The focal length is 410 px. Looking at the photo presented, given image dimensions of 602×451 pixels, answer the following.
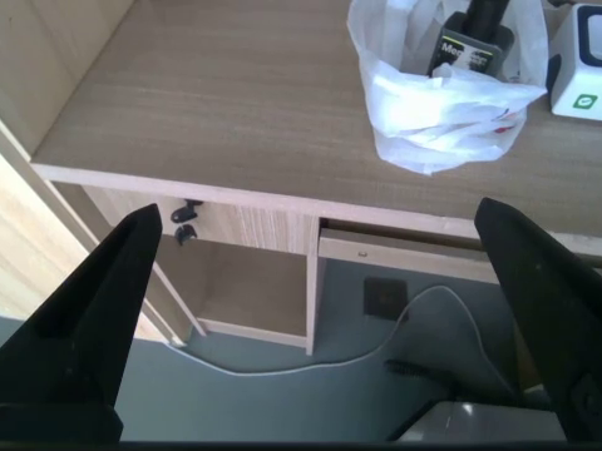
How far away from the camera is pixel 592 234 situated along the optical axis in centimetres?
38.0

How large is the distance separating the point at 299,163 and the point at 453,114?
0.145 meters

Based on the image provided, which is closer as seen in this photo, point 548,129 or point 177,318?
point 548,129

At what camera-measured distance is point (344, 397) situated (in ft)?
2.928

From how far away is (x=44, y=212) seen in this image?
458 millimetres

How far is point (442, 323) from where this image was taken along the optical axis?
3.216ft

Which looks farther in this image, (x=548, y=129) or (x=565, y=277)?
(x=548, y=129)

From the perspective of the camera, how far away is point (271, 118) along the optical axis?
0.439 metres

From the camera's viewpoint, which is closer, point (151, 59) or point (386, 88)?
point (386, 88)

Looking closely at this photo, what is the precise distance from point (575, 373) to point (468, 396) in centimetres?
92.6

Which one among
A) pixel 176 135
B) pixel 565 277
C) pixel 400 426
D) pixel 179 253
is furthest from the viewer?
pixel 400 426

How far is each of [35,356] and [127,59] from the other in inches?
19.88

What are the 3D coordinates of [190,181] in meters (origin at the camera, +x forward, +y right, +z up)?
(0.395, -0.108, 0.043)

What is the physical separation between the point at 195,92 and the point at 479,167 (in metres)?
0.314

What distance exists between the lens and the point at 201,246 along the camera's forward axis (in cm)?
83.8

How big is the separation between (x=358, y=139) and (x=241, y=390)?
2.235ft

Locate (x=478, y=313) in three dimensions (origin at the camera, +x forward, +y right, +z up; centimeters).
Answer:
(99.4, 41.9, -21.0)

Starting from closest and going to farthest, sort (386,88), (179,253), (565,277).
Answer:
(565,277)
(386,88)
(179,253)

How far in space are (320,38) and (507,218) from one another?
459 millimetres

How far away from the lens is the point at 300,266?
940 mm

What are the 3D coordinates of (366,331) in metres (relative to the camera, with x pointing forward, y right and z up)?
(0.968, 0.153, -0.248)

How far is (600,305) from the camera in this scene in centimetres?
8.8

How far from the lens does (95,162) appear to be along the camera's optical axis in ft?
1.335
